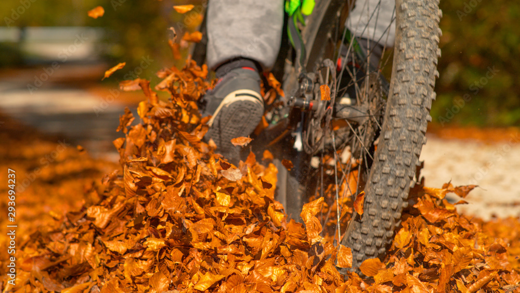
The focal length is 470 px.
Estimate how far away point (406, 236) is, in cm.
76.1
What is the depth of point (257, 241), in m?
0.76
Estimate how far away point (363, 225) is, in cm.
75.3
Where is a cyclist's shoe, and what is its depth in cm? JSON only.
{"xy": [233, 110], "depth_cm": 81.5}
